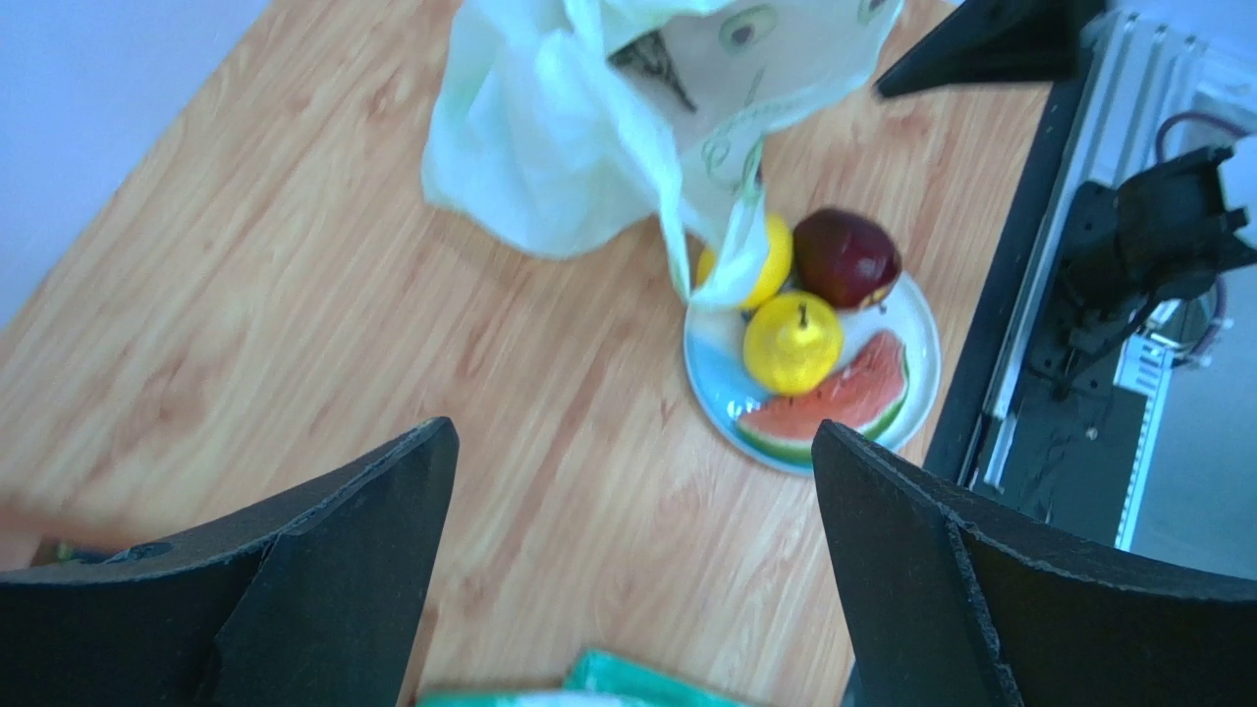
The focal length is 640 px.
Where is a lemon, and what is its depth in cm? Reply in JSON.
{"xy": [792, 342], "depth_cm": 43.5}
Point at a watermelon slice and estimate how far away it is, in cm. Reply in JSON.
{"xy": [857, 399], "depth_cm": 47.4}
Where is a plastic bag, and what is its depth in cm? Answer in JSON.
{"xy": [613, 101], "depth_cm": 34.5}
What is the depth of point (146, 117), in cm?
53.6
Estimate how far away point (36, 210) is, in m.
0.489
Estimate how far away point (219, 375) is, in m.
0.498
